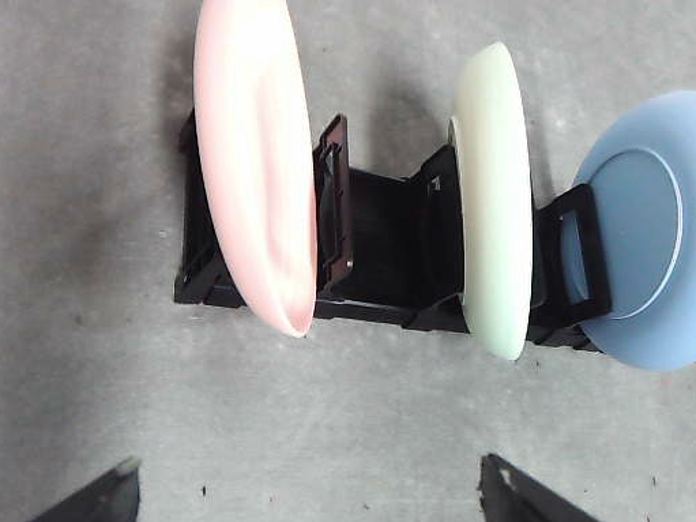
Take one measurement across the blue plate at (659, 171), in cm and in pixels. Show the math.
Physical size ≈ 19.0 cm
Edge pixels: (656, 98), (656, 370)
Size in pixels = 370 - 98 = 272 px
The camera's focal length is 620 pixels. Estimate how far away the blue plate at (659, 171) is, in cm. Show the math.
Depth = focal length * physical size / size in pixels = 620 * 19.0 / 272 = 43.3 cm
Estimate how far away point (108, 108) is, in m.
0.403
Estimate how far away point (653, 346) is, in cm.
43.0
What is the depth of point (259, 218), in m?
0.261
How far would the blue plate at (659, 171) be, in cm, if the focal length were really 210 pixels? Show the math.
Depth = focal length * physical size / size in pixels = 210 * 19.0 / 272 = 14.7 cm
